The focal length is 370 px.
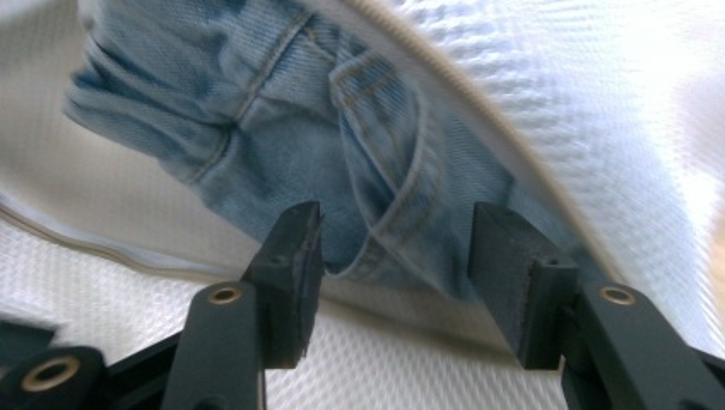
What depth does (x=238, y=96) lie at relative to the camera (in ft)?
0.32

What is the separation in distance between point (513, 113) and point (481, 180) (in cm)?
2.2

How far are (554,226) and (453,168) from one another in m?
0.03

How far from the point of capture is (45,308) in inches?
5.93

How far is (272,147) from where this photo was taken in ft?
0.36

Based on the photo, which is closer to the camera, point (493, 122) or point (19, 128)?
point (493, 122)

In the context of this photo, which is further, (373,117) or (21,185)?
(21,185)

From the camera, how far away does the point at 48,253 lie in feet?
0.54

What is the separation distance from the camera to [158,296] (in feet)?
0.52

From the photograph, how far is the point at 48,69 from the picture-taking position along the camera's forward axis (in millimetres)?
196

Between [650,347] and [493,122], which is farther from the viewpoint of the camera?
[493,122]

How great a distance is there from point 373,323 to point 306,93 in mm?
95

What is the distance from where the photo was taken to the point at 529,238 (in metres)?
0.08

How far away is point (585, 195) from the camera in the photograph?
0.08m

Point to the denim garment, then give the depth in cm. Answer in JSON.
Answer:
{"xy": [281, 128], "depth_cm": 10.4}

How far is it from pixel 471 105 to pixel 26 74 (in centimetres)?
23.4

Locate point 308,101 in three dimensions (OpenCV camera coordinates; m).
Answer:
(-0.013, -0.026, 0.093)

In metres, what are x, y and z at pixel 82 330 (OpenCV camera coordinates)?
(-0.112, 0.051, 0.148)
